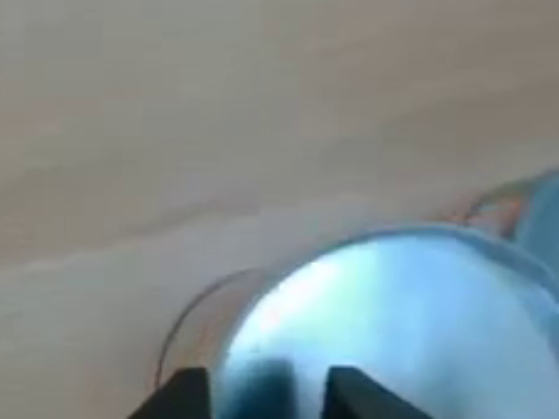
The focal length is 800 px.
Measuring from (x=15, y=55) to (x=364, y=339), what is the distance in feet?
0.470

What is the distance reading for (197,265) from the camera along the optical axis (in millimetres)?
217

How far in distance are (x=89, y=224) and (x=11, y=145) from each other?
3.0 centimetres

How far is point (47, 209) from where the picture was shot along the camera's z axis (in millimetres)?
211

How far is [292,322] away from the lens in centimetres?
11.5

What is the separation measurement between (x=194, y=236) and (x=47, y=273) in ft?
0.135

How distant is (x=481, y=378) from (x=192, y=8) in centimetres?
14.6

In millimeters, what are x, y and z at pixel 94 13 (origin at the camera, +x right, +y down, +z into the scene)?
(-52, -54, 222)

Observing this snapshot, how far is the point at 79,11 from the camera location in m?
0.221

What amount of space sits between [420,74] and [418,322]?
0.439 ft

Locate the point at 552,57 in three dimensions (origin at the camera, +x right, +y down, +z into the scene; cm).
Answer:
(8.0, -4.4, 25.0)

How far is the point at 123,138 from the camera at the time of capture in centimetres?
21.8

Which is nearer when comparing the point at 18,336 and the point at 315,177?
the point at 18,336

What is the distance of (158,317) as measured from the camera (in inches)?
8.37

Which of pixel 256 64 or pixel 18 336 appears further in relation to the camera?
pixel 256 64

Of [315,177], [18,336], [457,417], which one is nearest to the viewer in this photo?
[457,417]

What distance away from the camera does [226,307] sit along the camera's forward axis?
21.7 centimetres

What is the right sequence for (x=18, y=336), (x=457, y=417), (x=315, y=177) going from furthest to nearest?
(x=315, y=177)
(x=18, y=336)
(x=457, y=417)

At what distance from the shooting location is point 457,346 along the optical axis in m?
0.120

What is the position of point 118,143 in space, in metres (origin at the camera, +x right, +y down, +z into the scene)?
(-0.045, -0.018, 0.218)

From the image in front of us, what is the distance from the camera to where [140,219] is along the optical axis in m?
0.216

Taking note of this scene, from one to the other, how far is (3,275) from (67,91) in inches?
2.10

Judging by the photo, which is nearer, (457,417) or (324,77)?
(457,417)
